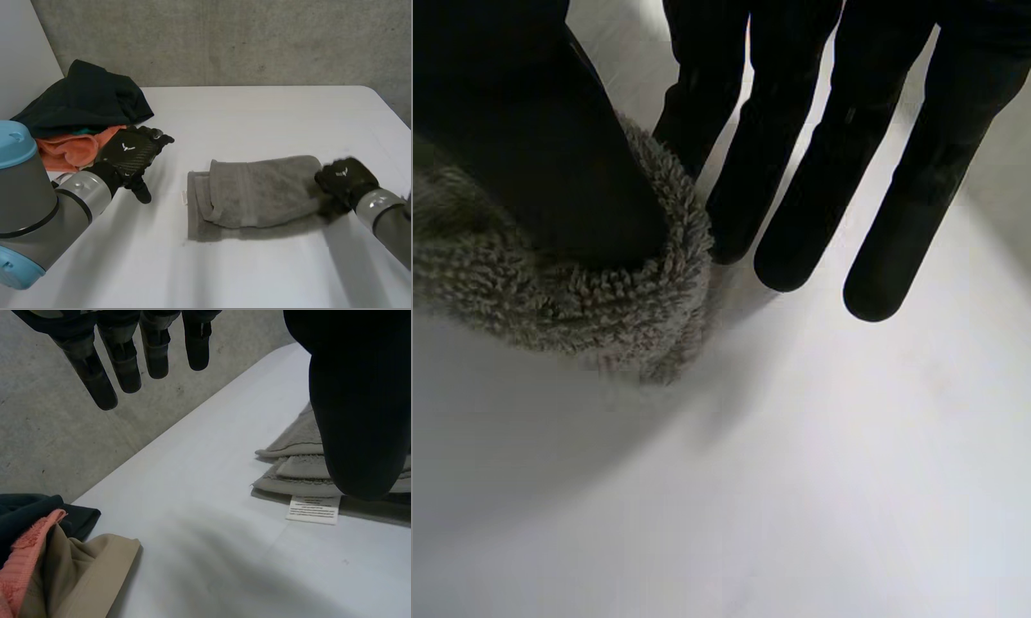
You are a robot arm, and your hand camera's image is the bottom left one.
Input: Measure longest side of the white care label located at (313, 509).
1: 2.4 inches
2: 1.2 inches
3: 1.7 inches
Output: 3
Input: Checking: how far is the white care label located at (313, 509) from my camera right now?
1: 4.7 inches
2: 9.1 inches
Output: 2
